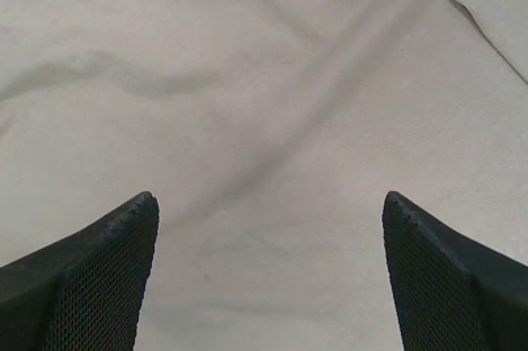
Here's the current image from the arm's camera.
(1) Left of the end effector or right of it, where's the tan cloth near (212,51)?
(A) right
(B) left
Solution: (B)
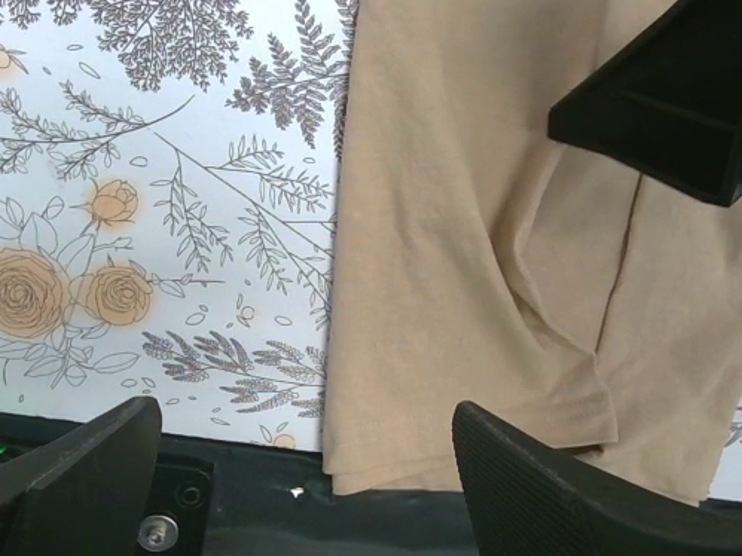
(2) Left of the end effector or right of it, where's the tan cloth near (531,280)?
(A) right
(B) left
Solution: (A)
